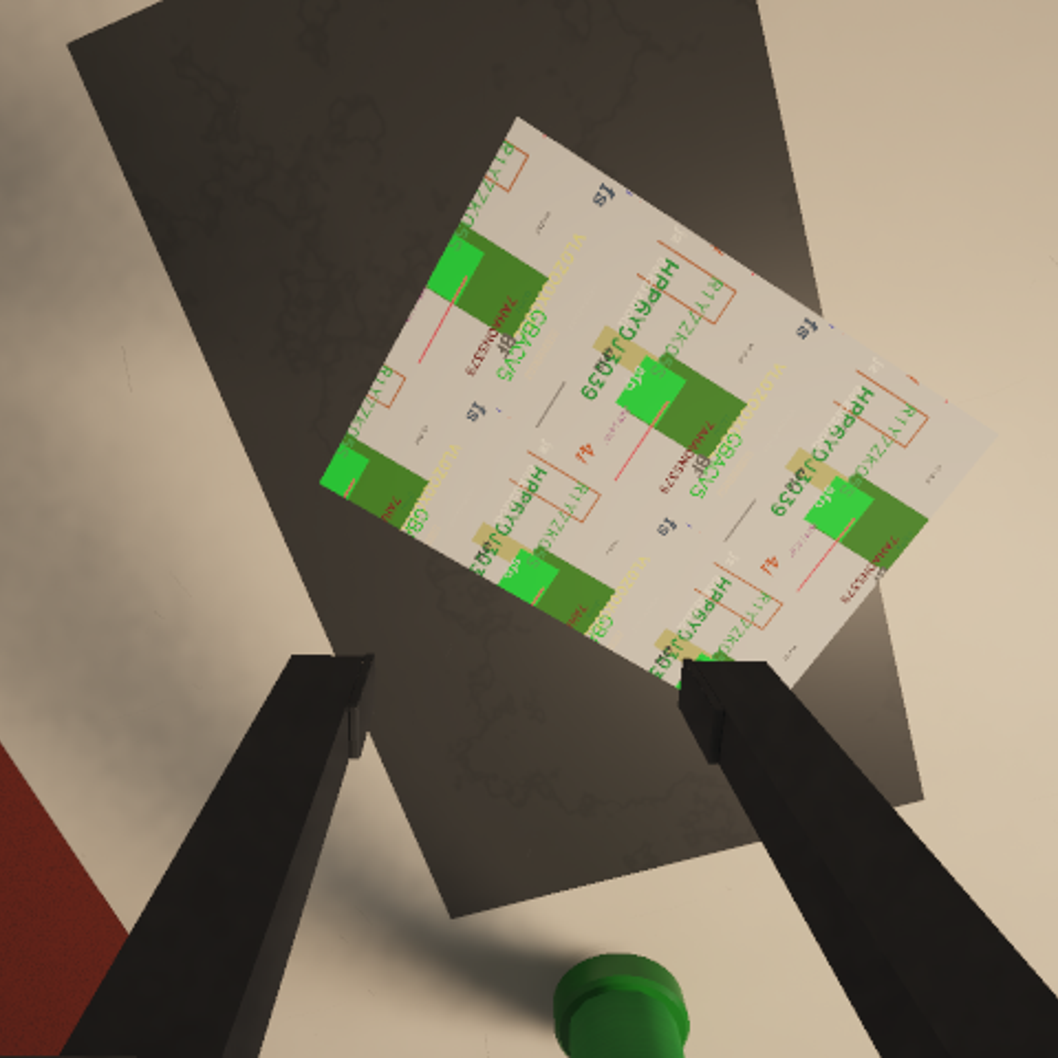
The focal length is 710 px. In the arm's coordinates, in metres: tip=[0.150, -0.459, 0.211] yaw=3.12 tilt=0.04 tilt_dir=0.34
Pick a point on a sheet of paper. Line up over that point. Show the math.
Sheet of paper: pixel (644, 428)
Spot straight below the gripper: (512, 446)
Gap right in the picture ≈ 0.071 m
Gap up in the picture ≈ 0.012 m
Picture right, in the arm's axes = (cos(yaw), sin(yaw)) = (cos(3.12), sin(3.12)) = (-1.000, 0.022)
Picture up, in the arm's axes = (-sin(yaw), cos(yaw)) = (-0.022, -1.000)
Move = gap right × picture right + gap up × picture up = 0.071 × (-1.000, 0.022) + 0.012 × (-0.022, -1.000) = (-0.071, -0.010) m
Target = tip + move = (0.150, -0.459) + (-0.071, -0.010) = (0.079, -0.469) m
Length of the move = √((-0.071)² + (-0.010)²) = 0.072 m
Lined up before the move (within 0.02 m)? 0.072 ≥ 0.02, so no
